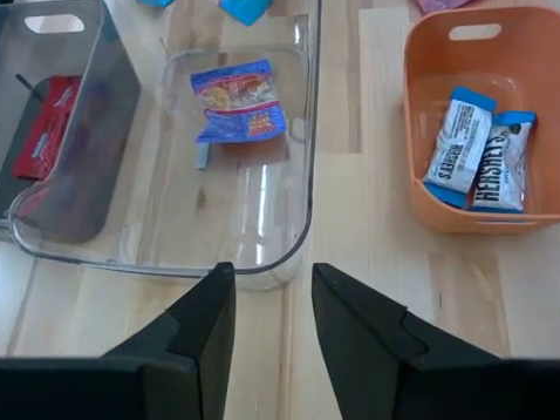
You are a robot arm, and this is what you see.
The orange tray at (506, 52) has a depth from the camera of 28.0 centimeters.
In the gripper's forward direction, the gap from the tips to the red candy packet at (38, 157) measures 24.6 centimeters.
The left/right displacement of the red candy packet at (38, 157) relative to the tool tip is 19.6 centimeters to the left.
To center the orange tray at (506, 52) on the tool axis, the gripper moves 18.8 centimeters to the right and 7.2 centimeters up.
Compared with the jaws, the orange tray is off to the right.
